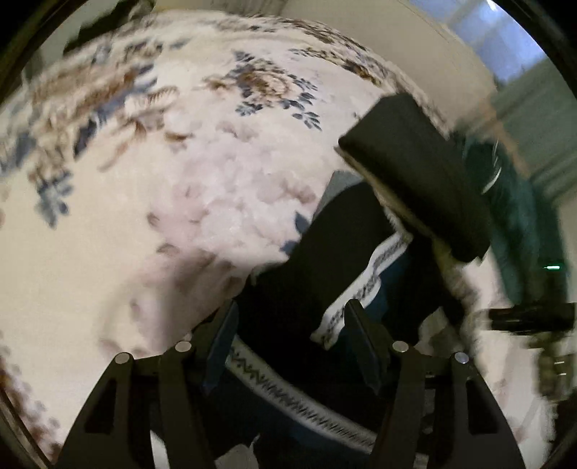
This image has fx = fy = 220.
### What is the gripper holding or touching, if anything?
The gripper seems to be touching the dark fabric with light stripes.

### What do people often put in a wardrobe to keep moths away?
Cedar or mothballs

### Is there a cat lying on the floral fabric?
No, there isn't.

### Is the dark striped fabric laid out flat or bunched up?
Bunched up

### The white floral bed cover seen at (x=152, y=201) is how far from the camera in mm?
168 mm

